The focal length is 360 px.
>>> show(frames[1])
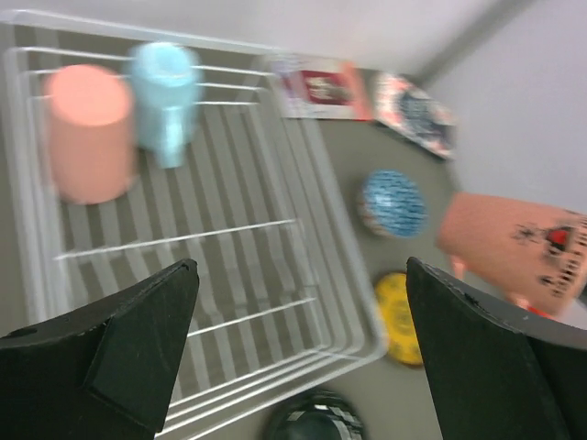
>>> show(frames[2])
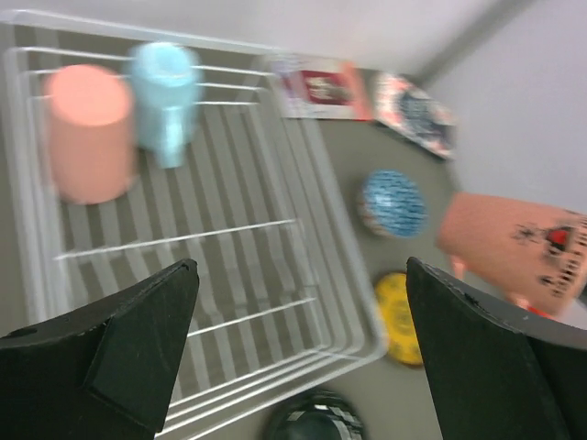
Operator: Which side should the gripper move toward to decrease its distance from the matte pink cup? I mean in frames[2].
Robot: left
